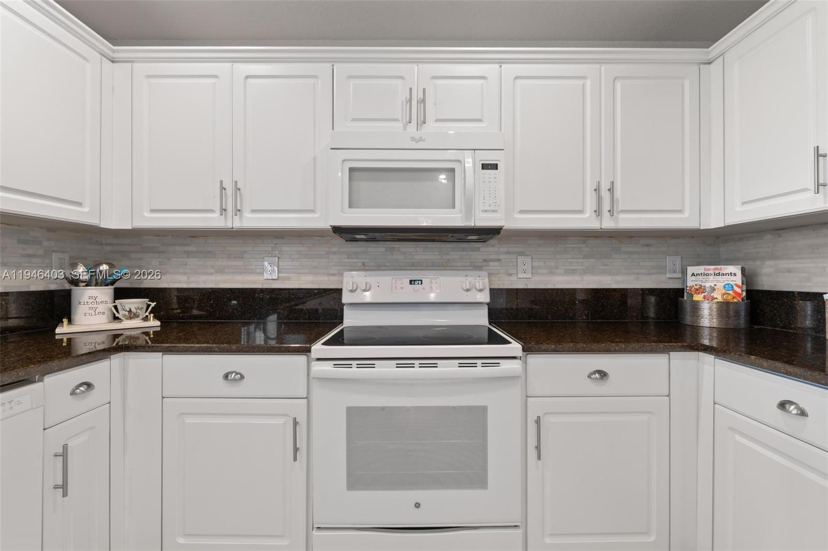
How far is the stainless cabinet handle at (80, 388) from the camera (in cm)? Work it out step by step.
Edge pixels: (69, 392), (94, 386)
Actual span ≈ 8.3 cm
Span in pixels = √((94 - 69)² + (392 - 386)²) = 26 px
Focal length ≈ 340 px
Depth = focal length × actual span / span in pixels = 340 × 8.3 / 26 = 108.5 cm
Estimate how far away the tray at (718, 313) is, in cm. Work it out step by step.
Edge pixels: (678, 312), (750, 315)
Actual span ≈ 36.0 cm
Span in pixels = √((750 - 678)² + (315 - 312)²) = 72 px
Depth = focal length × actual span / span in pixels = 340 × 36.0 / 72 = 170.0 cm
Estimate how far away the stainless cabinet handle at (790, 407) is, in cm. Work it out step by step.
Edge pixels: (776, 404), (808, 414)
Actual span ≈ 9.2 cm
Span in pixels = √((808 - 776)² + (414 - 404)²) = 34 px
Depth = focal length × actual span / span in pixels = 340 × 9.2 / 34 = 92.0 cm
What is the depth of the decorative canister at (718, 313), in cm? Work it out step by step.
Edge pixels: (678, 312), (750, 314)
Actual span ≈ 35.9 cm
Span in pixels = √((750 - 678)² + (314 - 312)²) = 72 px
Depth = focal length × actual span / span in pixels = 340 × 35.9 / 72 = 169.5 cm
